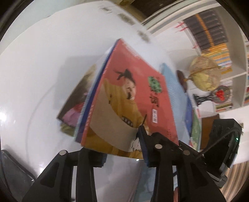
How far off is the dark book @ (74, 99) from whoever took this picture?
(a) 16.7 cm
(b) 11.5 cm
b
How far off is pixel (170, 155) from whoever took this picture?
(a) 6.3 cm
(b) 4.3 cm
a
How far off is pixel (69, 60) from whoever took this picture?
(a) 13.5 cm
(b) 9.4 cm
a
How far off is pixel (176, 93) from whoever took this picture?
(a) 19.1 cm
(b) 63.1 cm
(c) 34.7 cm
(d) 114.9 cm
c
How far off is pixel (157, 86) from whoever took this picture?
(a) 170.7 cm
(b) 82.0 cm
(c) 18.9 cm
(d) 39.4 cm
c
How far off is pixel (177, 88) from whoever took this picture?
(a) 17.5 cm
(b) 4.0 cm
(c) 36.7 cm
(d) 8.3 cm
c
